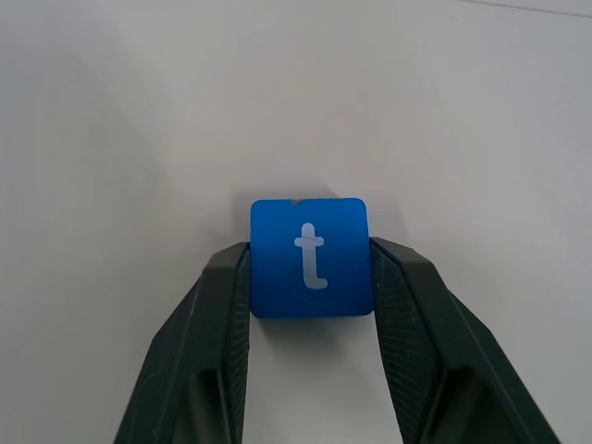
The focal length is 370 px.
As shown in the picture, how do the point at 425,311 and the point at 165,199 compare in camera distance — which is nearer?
the point at 425,311

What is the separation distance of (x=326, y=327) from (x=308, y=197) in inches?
1.62

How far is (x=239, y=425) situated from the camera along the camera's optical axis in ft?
0.247

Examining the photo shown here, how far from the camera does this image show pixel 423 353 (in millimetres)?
63

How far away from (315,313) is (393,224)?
0.141 feet

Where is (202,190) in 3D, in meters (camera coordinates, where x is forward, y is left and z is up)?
(0.118, 0.029, 0.010)

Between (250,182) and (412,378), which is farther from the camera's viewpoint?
(250,182)

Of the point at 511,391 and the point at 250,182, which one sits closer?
the point at 511,391

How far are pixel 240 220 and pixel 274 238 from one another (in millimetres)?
26

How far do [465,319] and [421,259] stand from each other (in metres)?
0.016

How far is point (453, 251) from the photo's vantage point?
0.115 m

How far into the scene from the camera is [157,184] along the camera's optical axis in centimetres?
11.7

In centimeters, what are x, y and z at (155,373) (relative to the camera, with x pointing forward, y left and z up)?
(5.9, 2.2, -2.5)

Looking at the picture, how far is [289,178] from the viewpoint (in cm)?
12.1

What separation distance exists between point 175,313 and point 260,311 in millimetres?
27

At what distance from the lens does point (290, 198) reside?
11.9cm

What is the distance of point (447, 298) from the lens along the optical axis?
0.066 metres

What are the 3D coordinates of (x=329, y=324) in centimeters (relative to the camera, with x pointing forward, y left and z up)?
(10.6, -1.1, -3.0)

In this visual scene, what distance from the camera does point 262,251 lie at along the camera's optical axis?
0.094m

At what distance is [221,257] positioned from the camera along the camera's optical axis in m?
0.081
